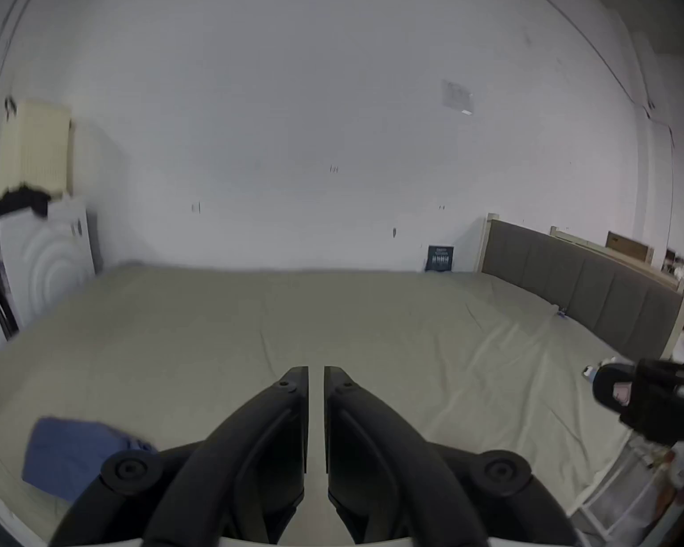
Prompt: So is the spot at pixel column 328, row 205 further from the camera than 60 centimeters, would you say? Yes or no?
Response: yes

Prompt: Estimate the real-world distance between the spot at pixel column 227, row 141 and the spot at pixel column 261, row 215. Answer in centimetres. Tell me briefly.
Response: 39.2 centimeters

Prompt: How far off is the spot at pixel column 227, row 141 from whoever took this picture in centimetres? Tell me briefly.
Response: Its depth is about 96.9 centimeters.

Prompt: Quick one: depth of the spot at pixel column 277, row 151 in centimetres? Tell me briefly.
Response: About 102.8 centimeters from the camera.

